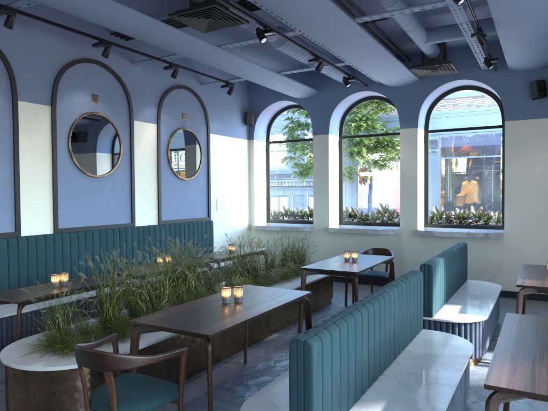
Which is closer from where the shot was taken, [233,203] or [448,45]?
[448,45]

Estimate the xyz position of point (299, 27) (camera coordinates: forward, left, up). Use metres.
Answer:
(5.18, -0.28, 1.94)

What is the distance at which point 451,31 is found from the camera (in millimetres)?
6048

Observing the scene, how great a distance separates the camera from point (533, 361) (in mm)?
2402

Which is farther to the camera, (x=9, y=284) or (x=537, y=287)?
(x=9, y=284)

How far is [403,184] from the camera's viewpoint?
7983 millimetres

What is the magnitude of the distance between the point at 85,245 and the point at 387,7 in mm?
4565

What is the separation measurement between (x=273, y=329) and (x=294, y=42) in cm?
346

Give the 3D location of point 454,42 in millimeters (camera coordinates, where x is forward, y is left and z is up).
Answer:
(7261, -2755, 2493)

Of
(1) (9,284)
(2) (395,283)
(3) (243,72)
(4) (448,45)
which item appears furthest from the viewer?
(4) (448,45)

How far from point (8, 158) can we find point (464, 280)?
5634mm

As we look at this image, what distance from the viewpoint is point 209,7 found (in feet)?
15.8

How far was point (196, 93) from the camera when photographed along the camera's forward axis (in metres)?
8.01

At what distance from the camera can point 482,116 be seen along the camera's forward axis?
780 centimetres

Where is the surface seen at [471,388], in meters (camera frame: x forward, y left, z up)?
(3.90, -1.63, -1.50)

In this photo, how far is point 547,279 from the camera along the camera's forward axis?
15.3 feet

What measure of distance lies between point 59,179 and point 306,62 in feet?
12.4

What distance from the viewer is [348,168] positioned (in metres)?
8.99

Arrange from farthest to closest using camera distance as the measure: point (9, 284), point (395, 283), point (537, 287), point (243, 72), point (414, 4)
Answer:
point (243, 72) → point (414, 4) → point (9, 284) → point (537, 287) → point (395, 283)

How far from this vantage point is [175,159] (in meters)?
7.59

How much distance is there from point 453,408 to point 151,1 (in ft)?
17.2

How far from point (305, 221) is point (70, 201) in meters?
4.74

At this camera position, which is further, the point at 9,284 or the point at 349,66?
the point at 349,66
